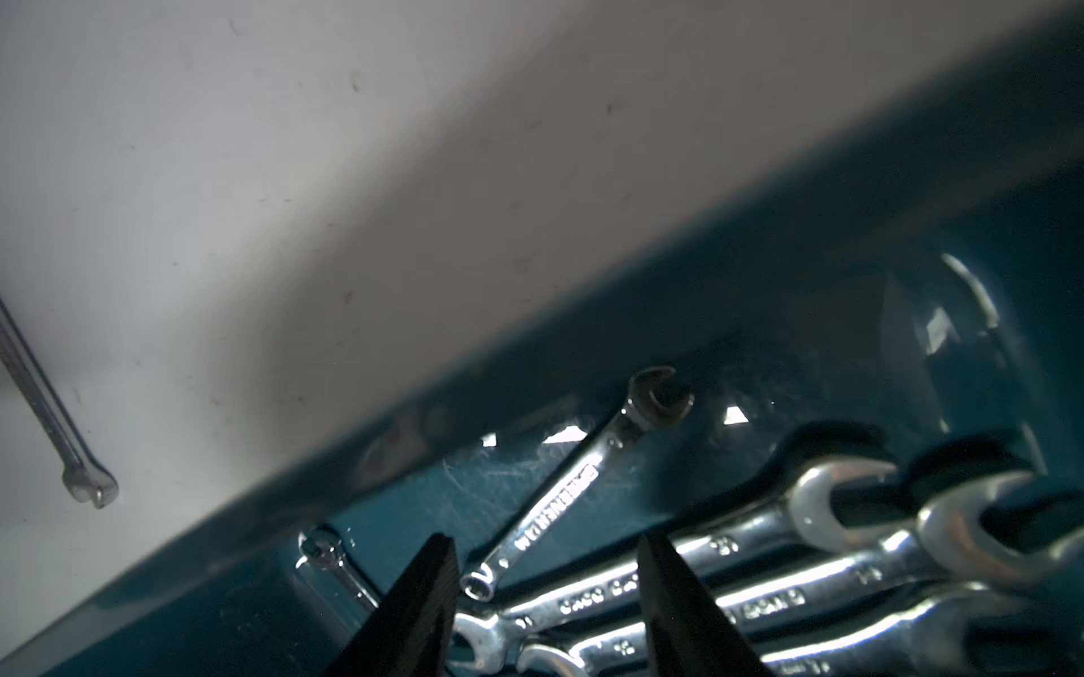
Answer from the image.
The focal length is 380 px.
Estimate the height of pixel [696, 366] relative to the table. 0.0 inches
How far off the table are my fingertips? 0.8 inches
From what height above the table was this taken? 3.5 inches
